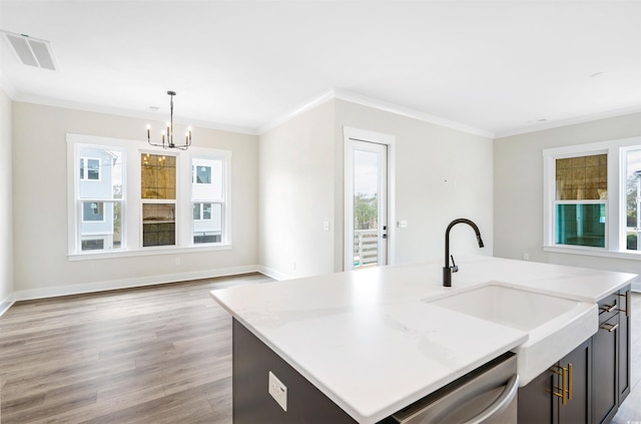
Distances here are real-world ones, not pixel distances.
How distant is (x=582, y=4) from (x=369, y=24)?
5.26 ft

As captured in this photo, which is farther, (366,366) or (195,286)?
(195,286)

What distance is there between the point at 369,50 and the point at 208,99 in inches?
97.5

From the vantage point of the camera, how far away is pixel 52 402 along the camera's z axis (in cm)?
207

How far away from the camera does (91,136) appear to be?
4.72m

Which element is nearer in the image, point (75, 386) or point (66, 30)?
point (75, 386)

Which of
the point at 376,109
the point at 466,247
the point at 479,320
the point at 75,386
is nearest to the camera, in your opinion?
the point at 479,320

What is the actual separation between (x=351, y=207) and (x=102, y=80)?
343 centimetres

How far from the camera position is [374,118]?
4492 millimetres

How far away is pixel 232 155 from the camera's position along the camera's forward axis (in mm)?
5910

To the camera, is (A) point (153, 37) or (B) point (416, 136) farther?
(B) point (416, 136)

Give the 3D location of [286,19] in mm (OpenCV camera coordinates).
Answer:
(-275, -1577, 2592)

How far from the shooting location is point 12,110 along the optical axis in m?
4.20

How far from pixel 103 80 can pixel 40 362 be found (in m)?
3.08

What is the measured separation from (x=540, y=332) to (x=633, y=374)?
7.38 ft

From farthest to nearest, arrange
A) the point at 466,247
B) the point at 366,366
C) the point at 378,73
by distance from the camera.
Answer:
the point at 466,247 > the point at 378,73 > the point at 366,366

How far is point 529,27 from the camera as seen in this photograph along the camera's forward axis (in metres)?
2.71

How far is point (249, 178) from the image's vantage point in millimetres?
6117

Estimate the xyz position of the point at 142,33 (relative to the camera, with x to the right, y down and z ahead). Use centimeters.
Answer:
(-156, -157, 278)

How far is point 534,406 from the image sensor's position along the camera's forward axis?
115 centimetres

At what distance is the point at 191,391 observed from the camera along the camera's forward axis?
2.20 metres

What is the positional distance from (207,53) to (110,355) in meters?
2.92

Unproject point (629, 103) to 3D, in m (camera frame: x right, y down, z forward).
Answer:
(4.43, -1.55, 4.54)
